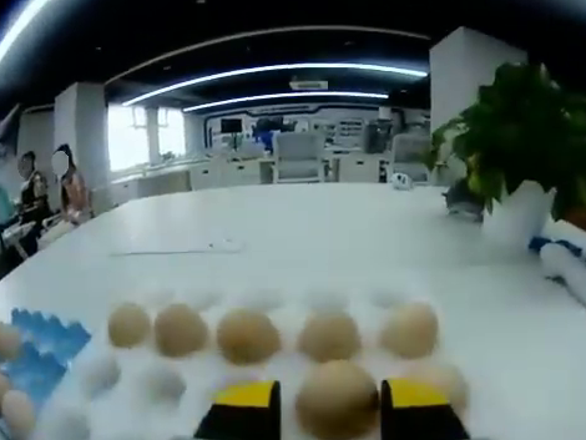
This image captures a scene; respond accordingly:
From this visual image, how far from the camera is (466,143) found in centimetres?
35.3

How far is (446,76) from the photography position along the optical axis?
253.3 centimetres

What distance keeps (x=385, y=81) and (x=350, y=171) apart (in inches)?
173.92

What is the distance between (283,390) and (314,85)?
6599 mm

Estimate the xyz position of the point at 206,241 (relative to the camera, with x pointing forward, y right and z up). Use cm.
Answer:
(44.0, -15.2, -3.3)

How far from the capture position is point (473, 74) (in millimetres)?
2081

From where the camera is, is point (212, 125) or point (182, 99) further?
point (212, 125)

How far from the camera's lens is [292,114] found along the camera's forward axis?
247.00 inches

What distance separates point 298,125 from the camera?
20.843ft

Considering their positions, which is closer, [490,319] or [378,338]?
[378,338]

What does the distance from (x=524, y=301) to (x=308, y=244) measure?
0.307 m

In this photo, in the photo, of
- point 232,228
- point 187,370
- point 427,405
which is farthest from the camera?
point 232,228

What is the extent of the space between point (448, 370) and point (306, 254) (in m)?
0.269

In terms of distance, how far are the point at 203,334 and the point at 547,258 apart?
433mm

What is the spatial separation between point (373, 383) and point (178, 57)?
4.835 metres

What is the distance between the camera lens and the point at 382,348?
137 millimetres

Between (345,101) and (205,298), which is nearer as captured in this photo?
(205,298)

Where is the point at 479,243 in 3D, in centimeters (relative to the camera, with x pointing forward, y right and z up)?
(35.9, 31.2, -3.0)

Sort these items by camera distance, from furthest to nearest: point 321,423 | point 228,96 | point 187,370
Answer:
point 228,96
point 187,370
point 321,423

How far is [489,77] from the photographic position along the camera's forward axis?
2037 mm

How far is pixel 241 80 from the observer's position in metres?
5.437

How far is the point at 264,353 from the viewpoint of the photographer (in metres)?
0.141

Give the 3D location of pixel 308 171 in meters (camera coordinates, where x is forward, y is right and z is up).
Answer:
(2.468, 0.140, 0.465)
